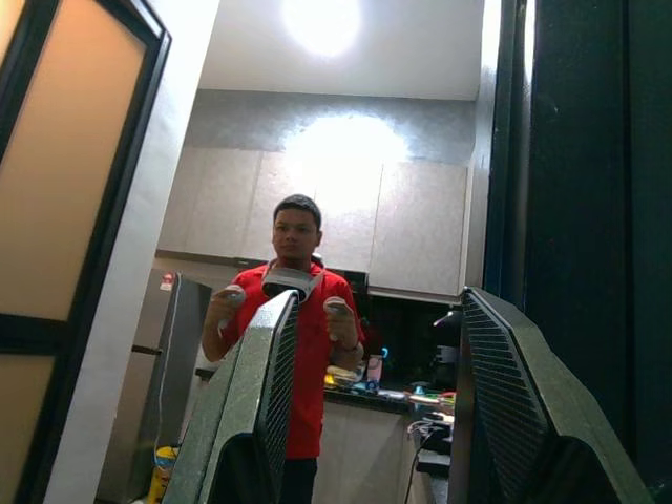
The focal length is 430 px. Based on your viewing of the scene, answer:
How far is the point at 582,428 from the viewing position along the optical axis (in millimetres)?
69

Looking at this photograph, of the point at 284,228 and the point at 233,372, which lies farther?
the point at 284,228

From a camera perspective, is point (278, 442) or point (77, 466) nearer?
point (278, 442)

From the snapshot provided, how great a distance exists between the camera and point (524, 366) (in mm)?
80

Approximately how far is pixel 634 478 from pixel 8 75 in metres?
1.184

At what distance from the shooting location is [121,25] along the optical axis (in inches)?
45.78

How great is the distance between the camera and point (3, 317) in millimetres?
931

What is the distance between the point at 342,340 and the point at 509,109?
98.8cm

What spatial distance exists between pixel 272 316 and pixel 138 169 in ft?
4.325

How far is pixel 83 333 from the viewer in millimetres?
1100

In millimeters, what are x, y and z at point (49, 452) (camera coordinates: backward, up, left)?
(-1026, -498, 695)

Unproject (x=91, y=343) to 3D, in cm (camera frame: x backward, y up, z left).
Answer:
(-113.3, -26.1, 65.7)

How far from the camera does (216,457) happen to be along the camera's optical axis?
0.216 feet

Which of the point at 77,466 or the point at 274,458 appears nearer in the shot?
the point at 274,458

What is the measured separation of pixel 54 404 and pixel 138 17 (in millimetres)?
1047

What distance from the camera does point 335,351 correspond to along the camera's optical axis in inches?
49.97

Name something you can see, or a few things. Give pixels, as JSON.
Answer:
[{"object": "strong ceiling light", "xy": [323, 23]}]

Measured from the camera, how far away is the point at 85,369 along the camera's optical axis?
1.119 metres
